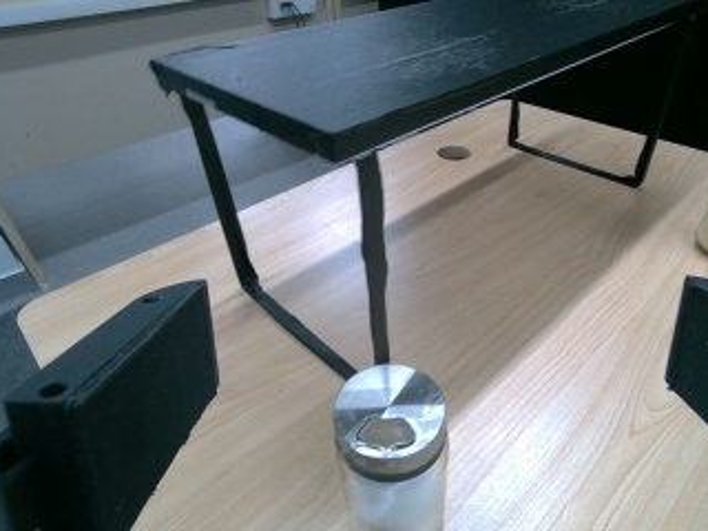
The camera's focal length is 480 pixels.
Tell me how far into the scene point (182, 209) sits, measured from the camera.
1.924m
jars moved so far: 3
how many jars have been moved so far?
3 jars
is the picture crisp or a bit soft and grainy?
a bit soft and grainy
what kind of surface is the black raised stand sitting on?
a light wood-look table
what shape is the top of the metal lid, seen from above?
round
